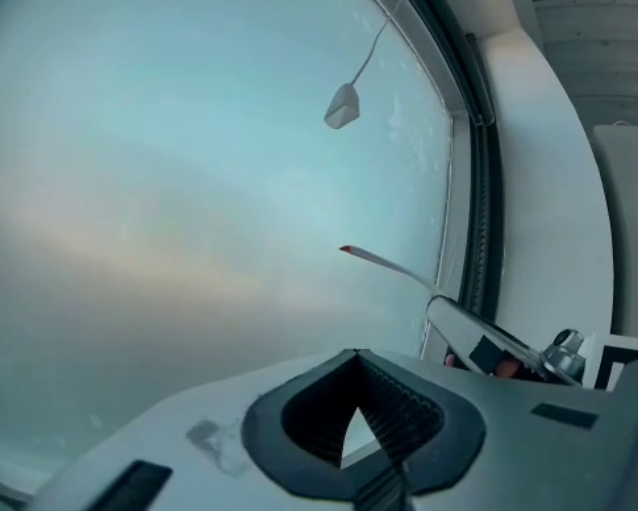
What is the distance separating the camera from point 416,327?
0.307m

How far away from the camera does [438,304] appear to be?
143 mm

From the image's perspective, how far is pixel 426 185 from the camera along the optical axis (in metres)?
0.304

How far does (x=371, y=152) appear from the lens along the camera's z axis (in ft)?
0.690

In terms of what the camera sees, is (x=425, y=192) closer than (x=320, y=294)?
No

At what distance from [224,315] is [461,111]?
63.9cm

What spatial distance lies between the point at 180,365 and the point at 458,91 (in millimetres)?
650

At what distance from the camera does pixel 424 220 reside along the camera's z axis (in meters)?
0.301

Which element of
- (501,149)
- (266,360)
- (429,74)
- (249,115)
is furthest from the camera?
(501,149)

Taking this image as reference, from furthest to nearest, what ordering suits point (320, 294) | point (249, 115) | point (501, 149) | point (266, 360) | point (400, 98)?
point (501, 149)
point (400, 98)
point (320, 294)
point (266, 360)
point (249, 115)

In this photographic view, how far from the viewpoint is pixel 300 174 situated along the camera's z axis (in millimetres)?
159

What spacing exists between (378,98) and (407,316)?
31.9cm

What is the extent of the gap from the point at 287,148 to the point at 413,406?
18.1cm

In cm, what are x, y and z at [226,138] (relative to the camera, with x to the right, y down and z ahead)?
(-6.5, -7.9, 12.2)

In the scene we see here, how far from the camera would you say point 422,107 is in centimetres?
29.2

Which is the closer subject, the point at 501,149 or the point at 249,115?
the point at 249,115

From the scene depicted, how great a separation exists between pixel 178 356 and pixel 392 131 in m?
0.327

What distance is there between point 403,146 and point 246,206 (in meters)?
0.240

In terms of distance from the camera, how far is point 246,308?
14.0 centimetres

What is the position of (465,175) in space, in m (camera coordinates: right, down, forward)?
(0.318, -0.180, 0.350)

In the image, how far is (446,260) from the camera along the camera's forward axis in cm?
34.0

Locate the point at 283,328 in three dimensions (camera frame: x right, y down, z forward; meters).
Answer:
(-0.030, 0.059, 0.158)

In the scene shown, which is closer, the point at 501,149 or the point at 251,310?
the point at 251,310
